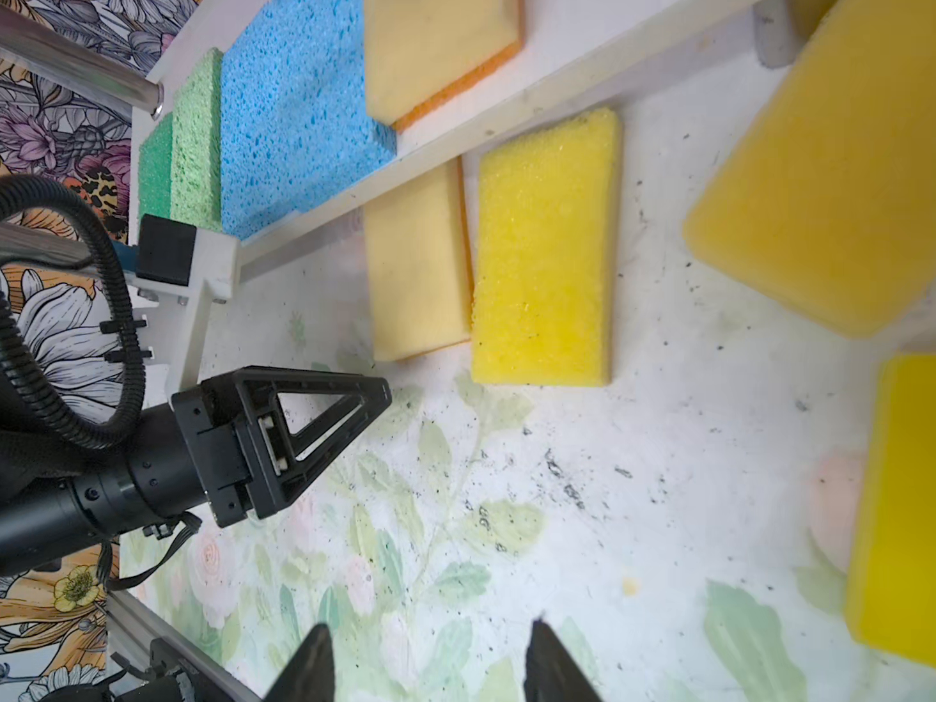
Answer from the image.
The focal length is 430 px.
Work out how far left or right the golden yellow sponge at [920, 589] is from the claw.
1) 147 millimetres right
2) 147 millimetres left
1) 147 millimetres right
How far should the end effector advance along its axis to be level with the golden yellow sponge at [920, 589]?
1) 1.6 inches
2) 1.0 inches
2) 1.0 inches
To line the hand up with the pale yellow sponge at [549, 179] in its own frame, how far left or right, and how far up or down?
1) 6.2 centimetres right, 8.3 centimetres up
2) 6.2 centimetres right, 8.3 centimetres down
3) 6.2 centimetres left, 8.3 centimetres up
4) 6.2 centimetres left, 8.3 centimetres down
1) 6.2 centimetres right, 8.3 centimetres up
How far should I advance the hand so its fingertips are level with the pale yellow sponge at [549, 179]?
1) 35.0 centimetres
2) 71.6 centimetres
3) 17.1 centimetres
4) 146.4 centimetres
3) 17.1 centimetres
